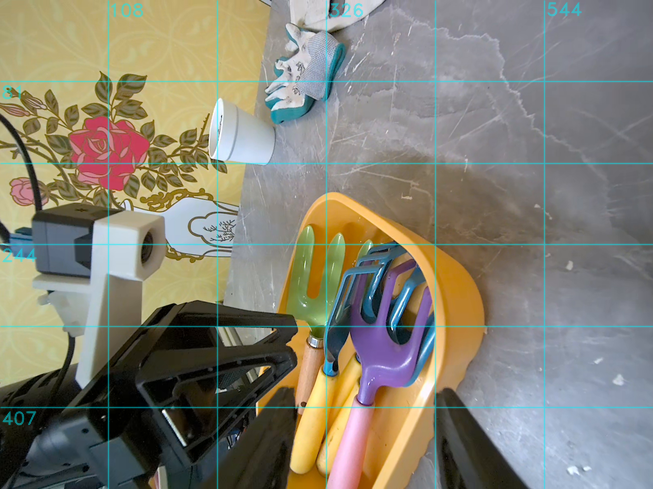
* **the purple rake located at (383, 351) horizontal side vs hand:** right
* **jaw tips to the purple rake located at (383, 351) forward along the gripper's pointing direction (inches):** 3.4
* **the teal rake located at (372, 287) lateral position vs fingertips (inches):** right by 0.4
